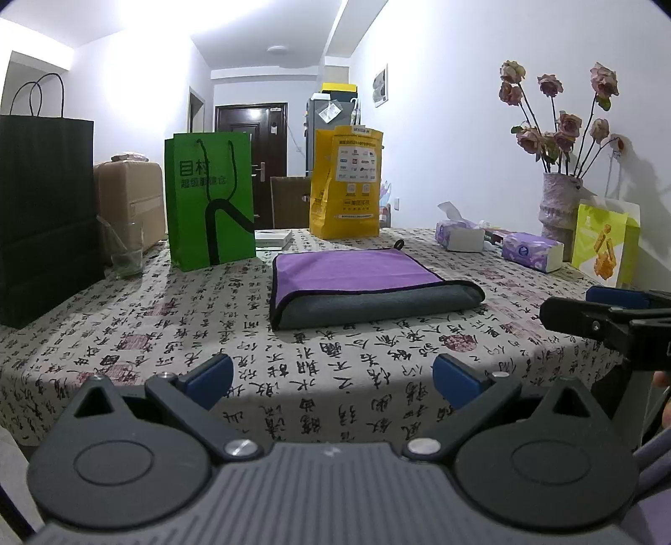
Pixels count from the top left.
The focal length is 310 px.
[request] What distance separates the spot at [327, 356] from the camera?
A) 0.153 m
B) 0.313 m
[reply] B
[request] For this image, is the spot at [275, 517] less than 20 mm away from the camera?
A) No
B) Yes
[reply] A
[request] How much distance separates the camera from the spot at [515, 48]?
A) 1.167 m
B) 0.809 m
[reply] B
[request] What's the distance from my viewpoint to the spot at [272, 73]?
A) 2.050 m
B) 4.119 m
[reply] B
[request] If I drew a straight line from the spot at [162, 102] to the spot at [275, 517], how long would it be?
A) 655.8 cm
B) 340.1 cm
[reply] B
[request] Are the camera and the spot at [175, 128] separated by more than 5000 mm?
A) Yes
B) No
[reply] B
